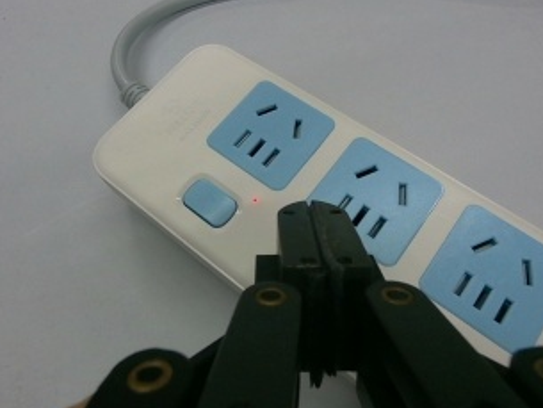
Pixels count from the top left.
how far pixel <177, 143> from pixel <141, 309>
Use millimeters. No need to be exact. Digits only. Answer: 63
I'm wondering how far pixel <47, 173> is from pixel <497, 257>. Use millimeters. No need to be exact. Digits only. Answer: 178
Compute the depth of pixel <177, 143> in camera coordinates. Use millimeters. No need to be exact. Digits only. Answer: 138
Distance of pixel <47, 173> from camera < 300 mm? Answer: yes
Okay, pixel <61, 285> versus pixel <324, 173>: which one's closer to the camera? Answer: pixel <324, 173>
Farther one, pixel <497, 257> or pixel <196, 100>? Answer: pixel <196, 100>
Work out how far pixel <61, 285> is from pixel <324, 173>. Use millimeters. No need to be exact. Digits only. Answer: 110
